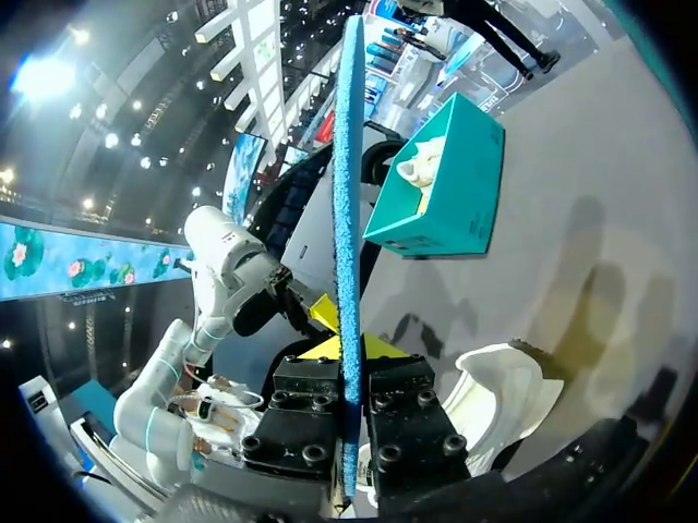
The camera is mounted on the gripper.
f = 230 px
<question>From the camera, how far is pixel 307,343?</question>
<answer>2.53 meters</answer>
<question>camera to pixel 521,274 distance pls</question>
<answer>0.26 meters</answer>
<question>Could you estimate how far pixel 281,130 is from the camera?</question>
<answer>6.36 meters</answer>
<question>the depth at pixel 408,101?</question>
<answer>5.04 meters</answer>
